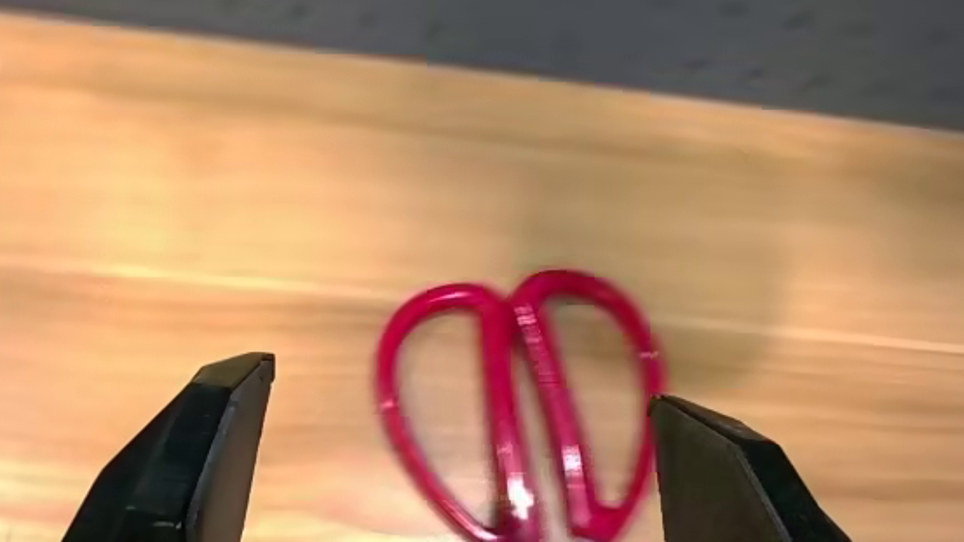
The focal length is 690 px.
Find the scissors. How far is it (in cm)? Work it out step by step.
Location: (515, 321)
Endpoints: (427, 289), (633, 513)
Span in the image = √((633 - 427)² + (513 - 289)²) = 304 px
Actual span ≈ 8.9 cm
Depth = focal length × actual span / span in the image = 690 × 8.9 / 304 = 20.2 cm
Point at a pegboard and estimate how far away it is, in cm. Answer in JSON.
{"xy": [835, 28], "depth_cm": 24.0}
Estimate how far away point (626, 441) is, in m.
0.205
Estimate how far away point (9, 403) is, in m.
0.200
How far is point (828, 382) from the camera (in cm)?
21.3
